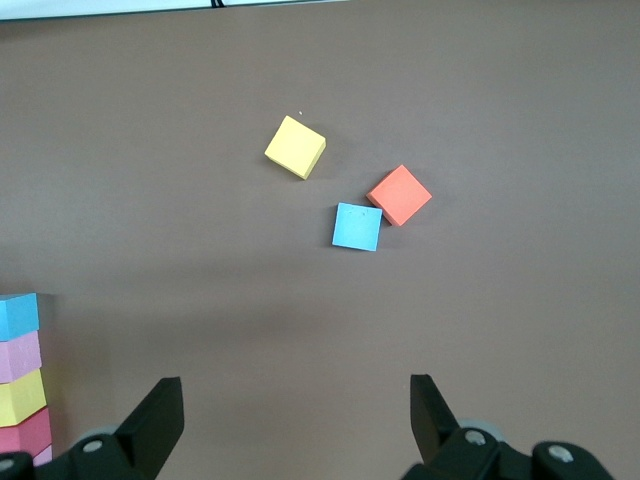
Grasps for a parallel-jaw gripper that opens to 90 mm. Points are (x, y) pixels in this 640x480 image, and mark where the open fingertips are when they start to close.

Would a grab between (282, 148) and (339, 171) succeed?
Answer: No

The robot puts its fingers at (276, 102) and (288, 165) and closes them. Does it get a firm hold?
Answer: No

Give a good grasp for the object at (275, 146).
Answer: [[272, 135], [321, 165]]

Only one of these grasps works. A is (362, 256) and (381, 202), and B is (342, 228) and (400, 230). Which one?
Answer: A

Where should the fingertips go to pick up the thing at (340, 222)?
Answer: [[328, 222], [383, 230]]

